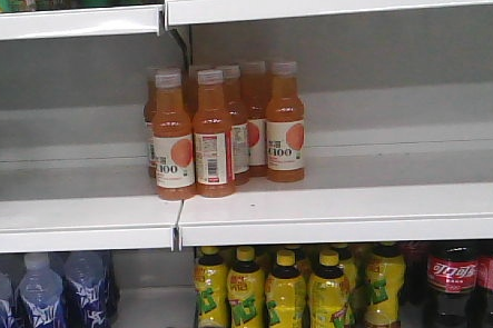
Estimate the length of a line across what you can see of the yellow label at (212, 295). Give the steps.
Real size ≈ 4.9 cm
Endpoints: (198, 296), (226, 295)
Apparent size = √((226 - 198)² + (296 - 295)²) = 28 px
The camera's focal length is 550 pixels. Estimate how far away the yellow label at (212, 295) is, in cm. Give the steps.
Distance = focal length × real size / apparent size = 550 × 4.9 / 28 = 96.2 cm
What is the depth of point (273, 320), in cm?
91.9
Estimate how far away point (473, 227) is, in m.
0.752
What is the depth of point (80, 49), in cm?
105.1
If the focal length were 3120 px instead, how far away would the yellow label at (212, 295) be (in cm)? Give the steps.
Distance = focal length × real size / apparent size = 3120 × 4.9 / 28 = 546.0 cm
